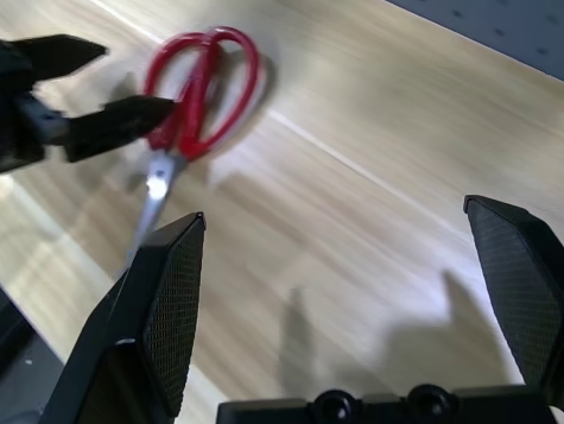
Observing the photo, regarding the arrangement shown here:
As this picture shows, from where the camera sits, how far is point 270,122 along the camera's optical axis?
0.28 meters

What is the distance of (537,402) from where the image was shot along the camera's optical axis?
6.3cm

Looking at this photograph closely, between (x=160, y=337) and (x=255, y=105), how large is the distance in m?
0.22

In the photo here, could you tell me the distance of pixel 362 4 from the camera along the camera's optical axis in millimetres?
282

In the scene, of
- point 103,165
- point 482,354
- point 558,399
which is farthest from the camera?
point 103,165

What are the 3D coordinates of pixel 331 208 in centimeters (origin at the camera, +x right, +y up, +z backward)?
(2.8, 0.2, -25.6)

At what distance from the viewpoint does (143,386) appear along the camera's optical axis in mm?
88

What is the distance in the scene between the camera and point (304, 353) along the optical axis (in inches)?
9.45

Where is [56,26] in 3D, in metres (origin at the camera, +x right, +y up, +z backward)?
(-0.173, 0.142, -0.361)

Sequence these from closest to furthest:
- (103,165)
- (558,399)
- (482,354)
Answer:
(558,399)
(482,354)
(103,165)

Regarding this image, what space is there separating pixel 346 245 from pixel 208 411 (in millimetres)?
111

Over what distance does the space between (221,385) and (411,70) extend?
0.20 meters

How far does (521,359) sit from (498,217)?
32 mm

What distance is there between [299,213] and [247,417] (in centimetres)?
19.7

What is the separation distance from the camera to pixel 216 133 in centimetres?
28.2

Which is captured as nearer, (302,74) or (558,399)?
(558,399)

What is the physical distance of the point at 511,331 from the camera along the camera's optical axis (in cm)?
10.0

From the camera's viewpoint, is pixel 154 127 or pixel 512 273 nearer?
pixel 512 273

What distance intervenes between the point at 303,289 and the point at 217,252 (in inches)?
2.14

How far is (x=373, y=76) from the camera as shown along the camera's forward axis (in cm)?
27.0

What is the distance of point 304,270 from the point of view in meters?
0.25

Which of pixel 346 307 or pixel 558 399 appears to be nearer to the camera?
pixel 558 399

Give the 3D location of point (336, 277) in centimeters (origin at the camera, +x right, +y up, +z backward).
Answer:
(2.9, -3.4, -24.5)
